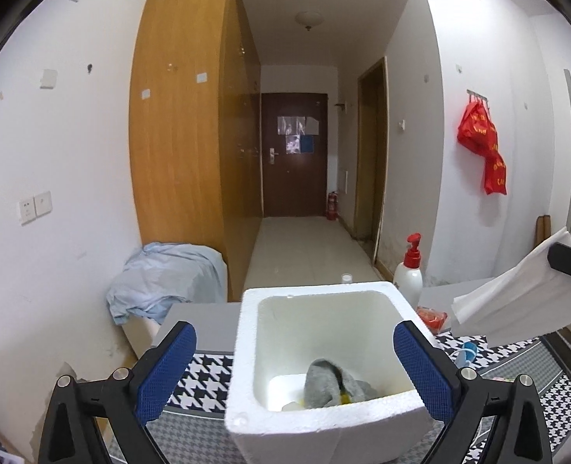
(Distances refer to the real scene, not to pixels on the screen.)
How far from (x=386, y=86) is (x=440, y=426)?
2.26 meters

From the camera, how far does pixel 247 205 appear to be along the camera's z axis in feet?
7.46

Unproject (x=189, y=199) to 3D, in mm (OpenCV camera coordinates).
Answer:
(-552, -194, 1290)

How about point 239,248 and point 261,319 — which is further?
point 239,248

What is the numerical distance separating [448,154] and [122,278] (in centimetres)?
193.9

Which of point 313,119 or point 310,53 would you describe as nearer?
point 310,53

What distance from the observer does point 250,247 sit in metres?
2.43

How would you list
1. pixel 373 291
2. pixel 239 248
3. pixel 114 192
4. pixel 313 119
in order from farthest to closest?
pixel 313 119 → pixel 239 248 → pixel 114 192 → pixel 373 291

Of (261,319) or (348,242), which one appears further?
(348,242)

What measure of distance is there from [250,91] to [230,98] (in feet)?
3.69

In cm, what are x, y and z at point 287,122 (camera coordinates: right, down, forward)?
(1.8, -170.4, 345.8)

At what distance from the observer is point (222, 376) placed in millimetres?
313

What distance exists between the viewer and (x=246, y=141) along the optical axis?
220.7 centimetres

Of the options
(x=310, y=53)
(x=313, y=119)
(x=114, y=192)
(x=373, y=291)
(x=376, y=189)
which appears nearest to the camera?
(x=373, y=291)

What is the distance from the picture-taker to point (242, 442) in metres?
0.11

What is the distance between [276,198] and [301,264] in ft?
5.80

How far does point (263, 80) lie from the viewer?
3227 millimetres

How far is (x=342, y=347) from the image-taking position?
28.2 centimetres

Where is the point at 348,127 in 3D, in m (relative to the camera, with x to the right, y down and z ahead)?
(0.829, -1.430, 2.937)

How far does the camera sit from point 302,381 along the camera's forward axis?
0.28m

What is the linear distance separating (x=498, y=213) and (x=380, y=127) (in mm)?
1413

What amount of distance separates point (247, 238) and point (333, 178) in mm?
2086

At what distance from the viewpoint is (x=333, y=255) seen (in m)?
2.50
